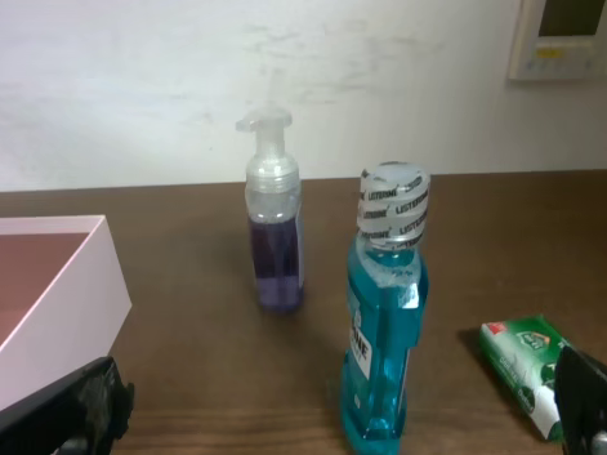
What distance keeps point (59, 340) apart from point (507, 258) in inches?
16.01

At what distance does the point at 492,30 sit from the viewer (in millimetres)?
545

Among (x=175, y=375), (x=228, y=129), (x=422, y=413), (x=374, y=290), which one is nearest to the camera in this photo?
(x=374, y=290)

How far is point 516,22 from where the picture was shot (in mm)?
542

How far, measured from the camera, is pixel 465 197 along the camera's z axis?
1.859 feet

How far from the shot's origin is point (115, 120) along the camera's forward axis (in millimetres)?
579

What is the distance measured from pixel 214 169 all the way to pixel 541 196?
468 millimetres

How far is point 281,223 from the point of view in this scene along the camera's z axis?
331 mm

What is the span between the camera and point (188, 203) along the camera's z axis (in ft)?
1.869

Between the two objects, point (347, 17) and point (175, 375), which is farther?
point (347, 17)

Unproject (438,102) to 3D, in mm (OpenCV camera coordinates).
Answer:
(194, -179, 589)

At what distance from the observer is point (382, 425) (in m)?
0.230

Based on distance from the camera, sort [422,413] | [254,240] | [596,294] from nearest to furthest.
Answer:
[422,413]
[254,240]
[596,294]

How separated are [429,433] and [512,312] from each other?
154 mm

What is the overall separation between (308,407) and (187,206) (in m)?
0.353

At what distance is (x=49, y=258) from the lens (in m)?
0.351

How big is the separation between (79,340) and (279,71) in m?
0.409

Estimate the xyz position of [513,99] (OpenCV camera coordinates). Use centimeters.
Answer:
(30.6, -18.6, 59.3)

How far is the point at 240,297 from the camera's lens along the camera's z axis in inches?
15.44

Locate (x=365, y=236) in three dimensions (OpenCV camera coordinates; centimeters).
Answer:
(2.9, 0.4, 19.2)

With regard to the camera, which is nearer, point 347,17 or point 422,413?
point 422,413

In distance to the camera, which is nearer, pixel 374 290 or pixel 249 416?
pixel 374 290

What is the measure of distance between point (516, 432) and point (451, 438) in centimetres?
4.3
